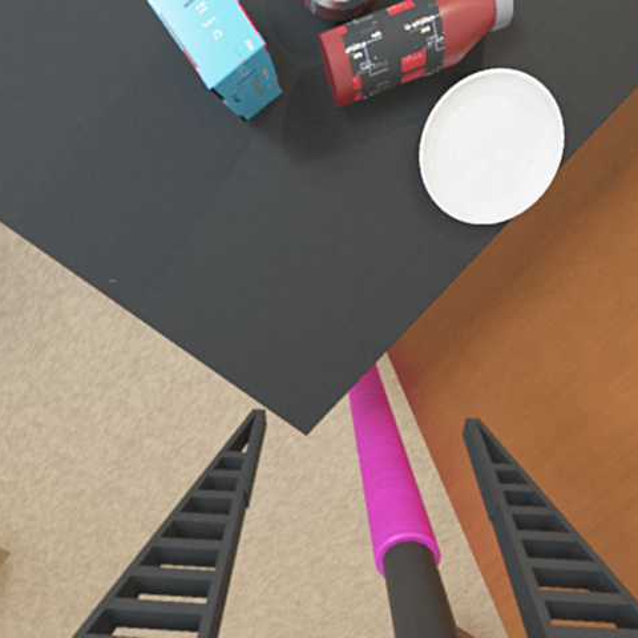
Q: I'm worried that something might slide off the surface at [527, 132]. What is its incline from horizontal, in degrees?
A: 0
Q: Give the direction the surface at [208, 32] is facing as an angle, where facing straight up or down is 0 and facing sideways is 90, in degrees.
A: 0
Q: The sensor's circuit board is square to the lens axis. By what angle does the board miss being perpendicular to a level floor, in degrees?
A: 72
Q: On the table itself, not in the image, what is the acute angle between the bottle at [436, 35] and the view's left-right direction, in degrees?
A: 19
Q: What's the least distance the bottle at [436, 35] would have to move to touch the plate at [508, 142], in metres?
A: 0.017
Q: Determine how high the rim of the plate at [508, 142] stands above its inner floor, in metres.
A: 0.011
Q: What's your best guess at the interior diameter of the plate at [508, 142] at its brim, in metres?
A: 0.132
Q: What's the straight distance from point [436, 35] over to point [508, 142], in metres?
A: 0.130
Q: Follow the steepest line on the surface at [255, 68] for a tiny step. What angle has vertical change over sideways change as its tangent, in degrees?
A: 90
